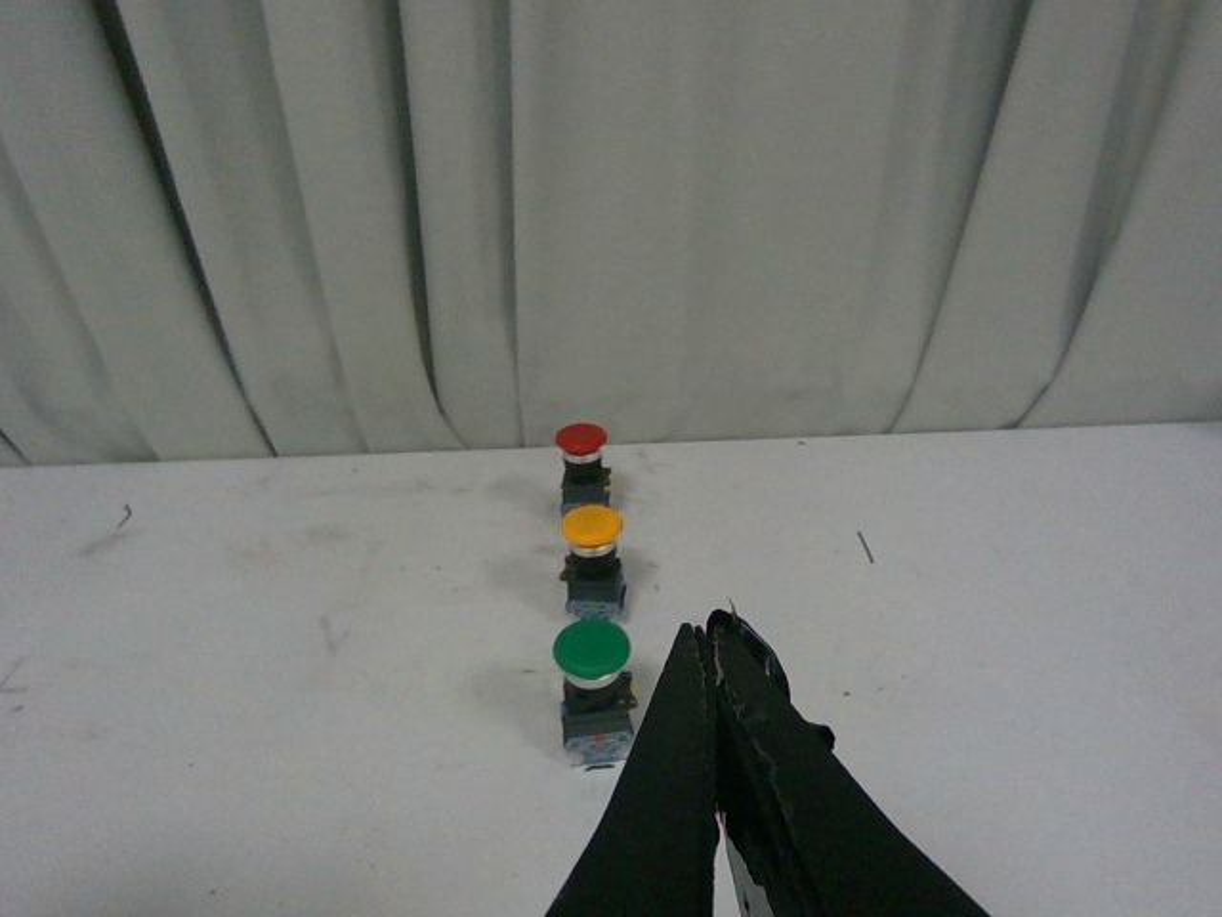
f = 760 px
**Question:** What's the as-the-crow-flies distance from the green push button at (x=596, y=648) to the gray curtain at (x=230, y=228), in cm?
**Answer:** The distance of the green push button at (x=596, y=648) from the gray curtain at (x=230, y=228) is about 42.4 centimetres.

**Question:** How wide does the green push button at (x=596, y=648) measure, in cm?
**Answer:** The green push button at (x=596, y=648) is roughly 3.6 centimetres across.

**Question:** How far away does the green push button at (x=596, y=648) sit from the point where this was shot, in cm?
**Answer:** The distance between the lens and the green push button at (x=596, y=648) is 36.9 centimetres.

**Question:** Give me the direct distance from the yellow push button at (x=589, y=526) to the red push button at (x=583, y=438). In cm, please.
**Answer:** The Euclidean distance from the yellow push button at (x=589, y=526) to the red push button at (x=583, y=438) measures 11.1 centimetres.

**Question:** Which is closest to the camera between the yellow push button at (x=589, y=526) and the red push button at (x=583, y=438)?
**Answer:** Checking the yellow push button at (x=589, y=526) against the red push button at (x=583, y=438), the one with less depth is the yellow push button.

